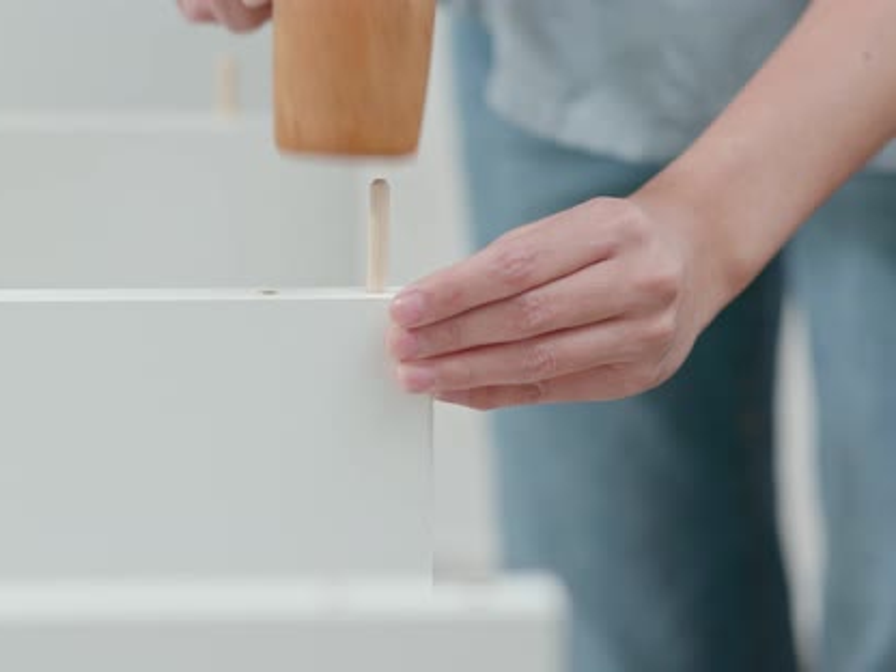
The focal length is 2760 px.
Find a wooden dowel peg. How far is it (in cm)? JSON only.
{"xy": [378, 235], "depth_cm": 108.2}
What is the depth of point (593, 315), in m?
1.07
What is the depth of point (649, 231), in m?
1.08
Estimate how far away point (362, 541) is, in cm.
108.8
